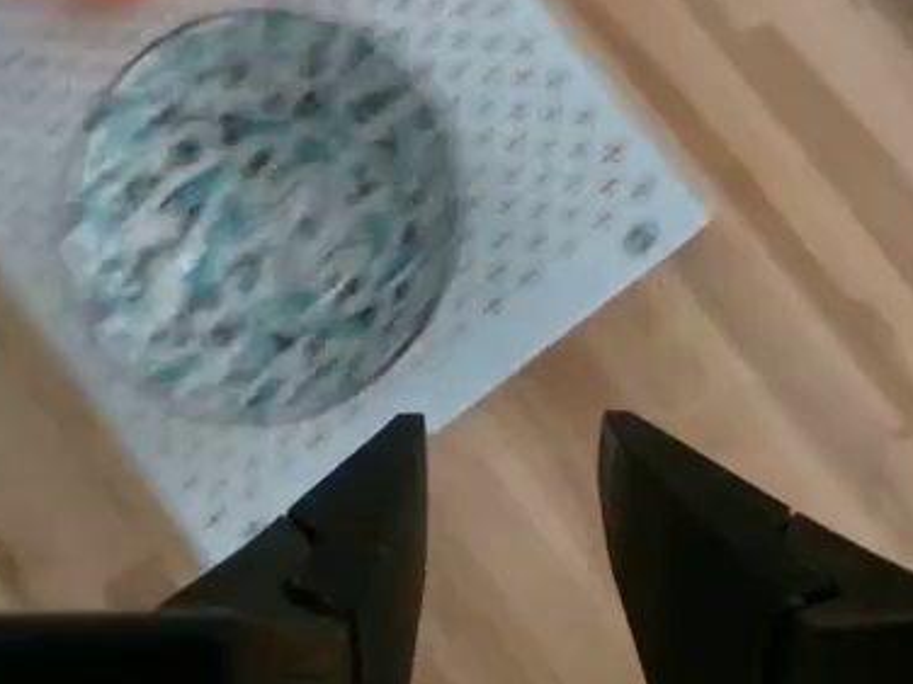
The axial distance from the jaws to the speckled bowl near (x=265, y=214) is 0.178 m.
To be in line with the speckled bowl, the fingertips should slide 0.077 m to the left.
